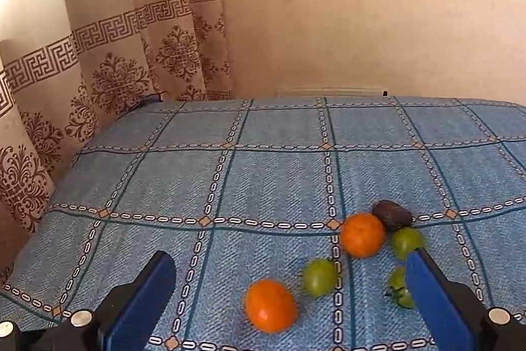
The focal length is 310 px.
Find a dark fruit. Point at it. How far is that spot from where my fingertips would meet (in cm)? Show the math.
Where the fingertips would meet: pixel (289, 247), depth ≈ 13.1 cm
Dark fruit: pixel (395, 217), depth ≈ 26.6 cm
Ahead = object depth - fingertip depth = 26.6 - 13.1 = 13.5 cm
Right of the fingertips ≈ 9.5 cm
Down from the fingertips ≈ 1.1 cm
Total distance = √(ahead² + right² + down²) = √(13.5² + 9.5² + 1.1²) = 16.5 cm
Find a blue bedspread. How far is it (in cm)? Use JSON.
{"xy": [246, 190], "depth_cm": 33.4}
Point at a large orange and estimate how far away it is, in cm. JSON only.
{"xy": [272, 310], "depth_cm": 20.1}
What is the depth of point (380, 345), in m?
0.20
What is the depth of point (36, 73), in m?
0.34
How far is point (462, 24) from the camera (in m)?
0.93
